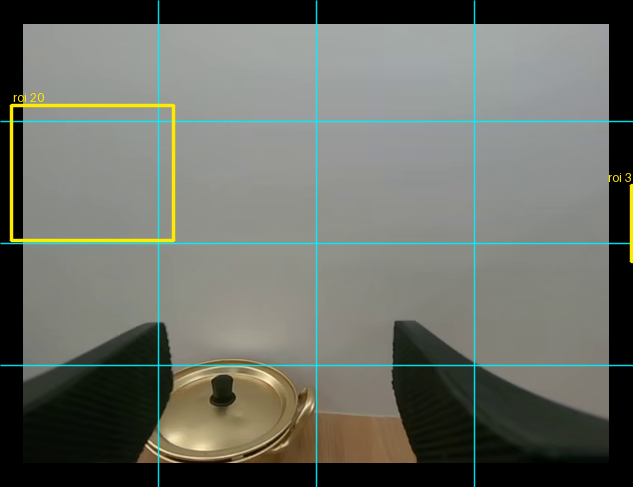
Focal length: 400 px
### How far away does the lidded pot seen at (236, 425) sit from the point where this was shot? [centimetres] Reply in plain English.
The camera is separated from the lidded pot seen at (236, 425) by 40.5 centimetres.

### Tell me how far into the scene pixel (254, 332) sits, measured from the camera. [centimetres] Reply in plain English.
Pixel (254, 332) sits 51.9 centimetres from the camera.

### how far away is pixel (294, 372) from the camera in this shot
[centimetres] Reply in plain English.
Along the camera's viewing axis, pixel (294, 372) is 53.0 centimetres out.

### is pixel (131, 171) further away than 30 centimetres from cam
yep

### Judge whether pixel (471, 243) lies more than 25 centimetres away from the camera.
yep

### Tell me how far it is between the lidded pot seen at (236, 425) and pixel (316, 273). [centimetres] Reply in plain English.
The straight-line distance between the lidded pot seen at (236, 425) and pixel (316, 273) is 18.9 centimetres.

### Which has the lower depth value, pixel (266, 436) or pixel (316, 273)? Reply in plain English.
In this photo, of pixel (266, 436) and pixel (316, 273), the one closer to the camera is pixel (266, 436).

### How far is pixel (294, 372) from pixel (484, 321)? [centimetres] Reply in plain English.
The estimated distance from pixel (484, 321) to pixel (294, 372) is 25.1 centimetres.

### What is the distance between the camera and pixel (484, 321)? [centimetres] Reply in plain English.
Along the camera's viewing axis, pixel (484, 321) is 49.5 centimetres out.

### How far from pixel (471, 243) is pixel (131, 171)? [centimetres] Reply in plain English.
Going straight from pixel (131, 171) to pixel (471, 243) covers 41.1 centimetres.

